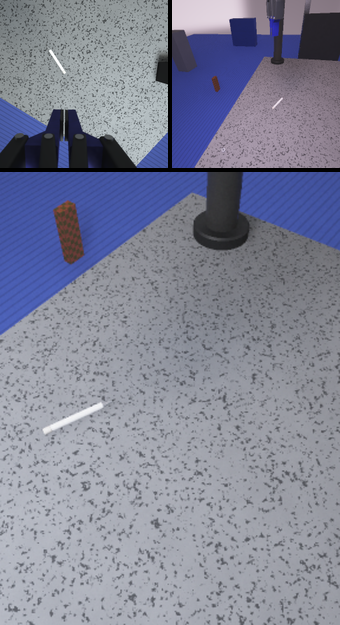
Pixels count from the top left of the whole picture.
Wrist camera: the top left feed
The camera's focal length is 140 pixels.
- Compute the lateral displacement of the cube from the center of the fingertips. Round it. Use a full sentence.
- Measured sideways from the fingers, the position of the cube is 10 inches right.
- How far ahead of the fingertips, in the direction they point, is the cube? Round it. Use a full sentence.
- The axial distance from the jaws to the cube is 9 inches.
